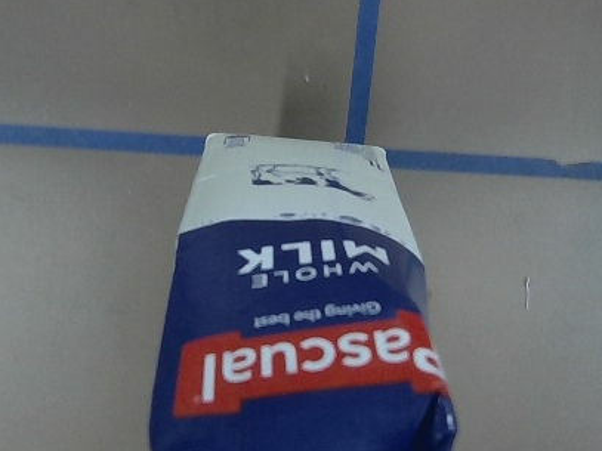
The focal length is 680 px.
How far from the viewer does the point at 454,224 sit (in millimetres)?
373

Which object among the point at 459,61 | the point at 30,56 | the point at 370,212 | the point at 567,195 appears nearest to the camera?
the point at 370,212

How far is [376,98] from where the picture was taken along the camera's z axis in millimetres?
349

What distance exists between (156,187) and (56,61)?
7.7 centimetres

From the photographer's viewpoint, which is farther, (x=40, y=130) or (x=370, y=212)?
(x=40, y=130)

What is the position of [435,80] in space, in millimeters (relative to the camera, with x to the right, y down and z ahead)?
(68, -73, 350)

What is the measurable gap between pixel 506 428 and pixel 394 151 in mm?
185

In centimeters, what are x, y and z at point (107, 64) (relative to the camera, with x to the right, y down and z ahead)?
(-9.4, -7.8, 32.8)

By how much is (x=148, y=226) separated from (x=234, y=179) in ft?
0.48

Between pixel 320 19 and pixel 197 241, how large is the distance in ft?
0.62

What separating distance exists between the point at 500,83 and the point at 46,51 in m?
0.23

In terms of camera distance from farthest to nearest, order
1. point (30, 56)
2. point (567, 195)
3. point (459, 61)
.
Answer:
point (567, 195) → point (459, 61) → point (30, 56)

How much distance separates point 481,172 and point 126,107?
18.6 cm

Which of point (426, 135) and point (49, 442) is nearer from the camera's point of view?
point (426, 135)

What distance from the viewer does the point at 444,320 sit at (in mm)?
389

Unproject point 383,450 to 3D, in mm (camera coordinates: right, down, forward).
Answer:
(15, 41, 125)

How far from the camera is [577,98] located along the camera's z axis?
14.21 inches

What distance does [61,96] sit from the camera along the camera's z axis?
1.083 feet

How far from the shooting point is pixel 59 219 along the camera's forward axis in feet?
1.14

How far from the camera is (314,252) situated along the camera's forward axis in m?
0.17

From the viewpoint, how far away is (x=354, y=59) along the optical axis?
0.34m

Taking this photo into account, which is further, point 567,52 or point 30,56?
point 567,52

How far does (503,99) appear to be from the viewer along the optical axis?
14.03 inches
